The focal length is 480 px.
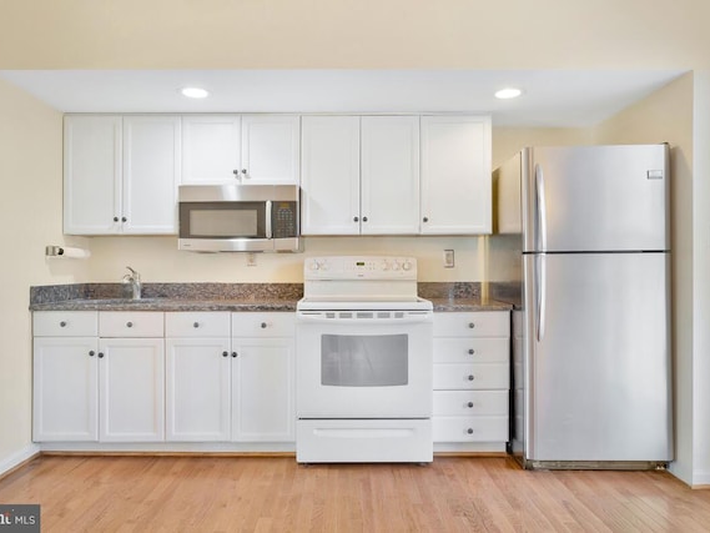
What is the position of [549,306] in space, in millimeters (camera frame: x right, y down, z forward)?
(1056, 217, 2617)

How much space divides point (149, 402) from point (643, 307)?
9.24 ft

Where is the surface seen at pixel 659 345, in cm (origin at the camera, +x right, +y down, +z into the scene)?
(163, 42, 258)

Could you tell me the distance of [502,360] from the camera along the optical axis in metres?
2.83

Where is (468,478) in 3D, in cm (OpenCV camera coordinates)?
(61, 113, 257)

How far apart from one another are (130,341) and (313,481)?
4.36 feet

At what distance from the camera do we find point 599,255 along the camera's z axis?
2.59 m

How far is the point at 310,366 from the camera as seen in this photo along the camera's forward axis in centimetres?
271

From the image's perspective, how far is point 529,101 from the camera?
291 cm

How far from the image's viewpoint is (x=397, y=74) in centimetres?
247

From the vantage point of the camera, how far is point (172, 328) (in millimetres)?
2824

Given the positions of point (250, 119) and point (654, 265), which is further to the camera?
point (250, 119)

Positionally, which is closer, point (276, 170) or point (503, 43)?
point (503, 43)

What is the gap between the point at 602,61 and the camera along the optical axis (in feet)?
8.00

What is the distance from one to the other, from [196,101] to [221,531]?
230 centimetres

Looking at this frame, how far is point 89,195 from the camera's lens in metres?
3.09

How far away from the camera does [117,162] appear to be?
3082 millimetres

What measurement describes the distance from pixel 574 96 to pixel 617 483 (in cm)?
215

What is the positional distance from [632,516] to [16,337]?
326cm

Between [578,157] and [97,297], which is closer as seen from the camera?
[578,157]

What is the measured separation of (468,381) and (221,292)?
70.2 inches
